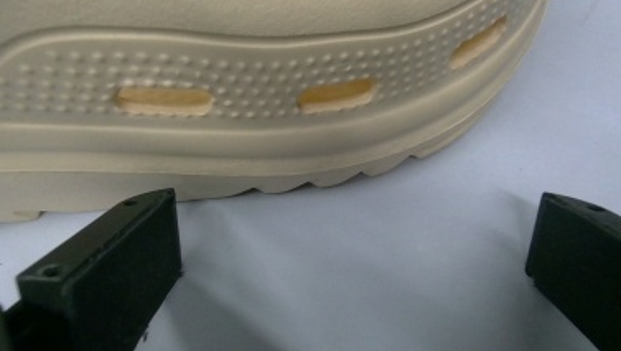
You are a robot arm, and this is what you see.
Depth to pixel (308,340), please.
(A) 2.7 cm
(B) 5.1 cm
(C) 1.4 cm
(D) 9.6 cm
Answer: D
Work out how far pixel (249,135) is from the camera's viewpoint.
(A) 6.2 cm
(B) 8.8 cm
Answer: B
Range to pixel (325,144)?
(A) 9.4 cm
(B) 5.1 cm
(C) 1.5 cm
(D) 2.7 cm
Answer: A
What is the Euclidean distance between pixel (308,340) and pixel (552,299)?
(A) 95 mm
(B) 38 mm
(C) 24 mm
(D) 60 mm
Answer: D
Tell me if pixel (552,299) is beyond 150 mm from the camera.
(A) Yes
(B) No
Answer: B
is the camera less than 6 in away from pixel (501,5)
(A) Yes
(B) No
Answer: A
